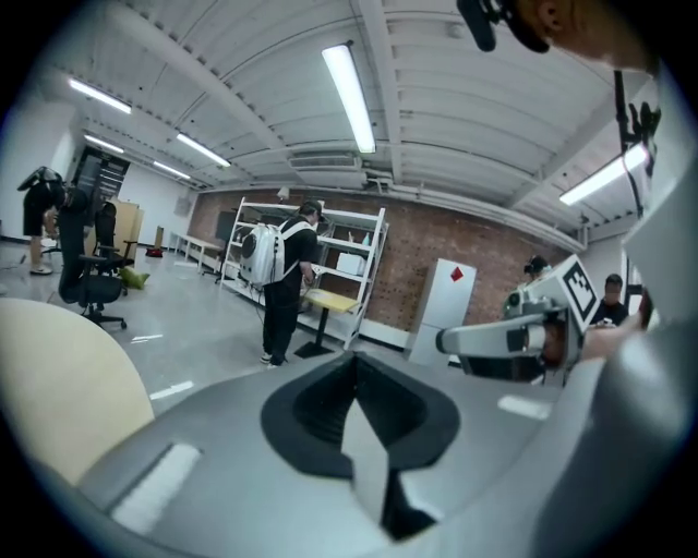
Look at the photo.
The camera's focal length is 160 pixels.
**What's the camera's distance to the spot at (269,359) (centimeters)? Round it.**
Somewhere near 130cm.

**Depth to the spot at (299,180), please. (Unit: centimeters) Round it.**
I'd estimate 313cm.

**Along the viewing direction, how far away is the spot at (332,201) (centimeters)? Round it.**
Around 293cm.

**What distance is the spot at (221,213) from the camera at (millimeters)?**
Approximately 3360mm.

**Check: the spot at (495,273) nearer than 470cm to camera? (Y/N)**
Y

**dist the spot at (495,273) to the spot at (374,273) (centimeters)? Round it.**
It's about 194cm.

